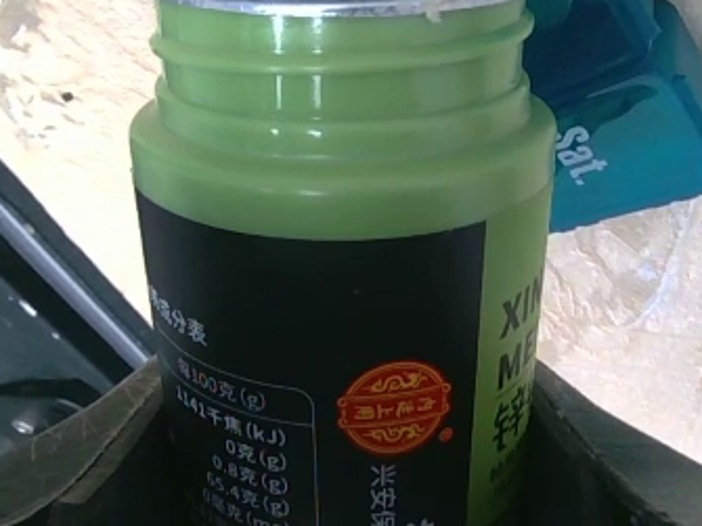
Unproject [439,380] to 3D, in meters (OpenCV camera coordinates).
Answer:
(0.009, 0.012, 0.088)

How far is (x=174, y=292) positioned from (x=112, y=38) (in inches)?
4.18

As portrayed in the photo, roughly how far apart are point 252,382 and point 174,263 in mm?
15

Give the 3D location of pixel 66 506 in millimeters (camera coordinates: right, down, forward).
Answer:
(-26, 22, 76)

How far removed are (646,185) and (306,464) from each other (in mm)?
80

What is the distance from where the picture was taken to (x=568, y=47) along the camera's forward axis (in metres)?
0.122

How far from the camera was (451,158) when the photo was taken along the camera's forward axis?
3.12 inches

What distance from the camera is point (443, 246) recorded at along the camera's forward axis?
80 mm

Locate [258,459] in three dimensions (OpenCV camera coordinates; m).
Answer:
(-0.010, 0.022, 0.092)

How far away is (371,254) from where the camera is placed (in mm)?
79

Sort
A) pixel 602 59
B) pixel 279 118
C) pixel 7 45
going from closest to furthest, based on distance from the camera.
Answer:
1. pixel 279 118
2. pixel 602 59
3. pixel 7 45

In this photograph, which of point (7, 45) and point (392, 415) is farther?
point (7, 45)

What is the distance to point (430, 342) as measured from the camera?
85 millimetres

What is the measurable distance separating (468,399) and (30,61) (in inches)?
5.71

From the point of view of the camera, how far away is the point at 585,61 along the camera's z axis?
123mm

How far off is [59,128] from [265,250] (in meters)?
0.146

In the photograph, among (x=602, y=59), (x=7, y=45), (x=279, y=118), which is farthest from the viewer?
(x=7, y=45)

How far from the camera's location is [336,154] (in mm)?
77

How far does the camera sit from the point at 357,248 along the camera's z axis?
7.8 cm

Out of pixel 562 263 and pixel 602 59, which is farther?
pixel 562 263

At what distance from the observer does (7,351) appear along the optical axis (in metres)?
0.313

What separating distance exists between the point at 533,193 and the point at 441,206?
0.044 feet

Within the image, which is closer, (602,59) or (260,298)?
(260,298)
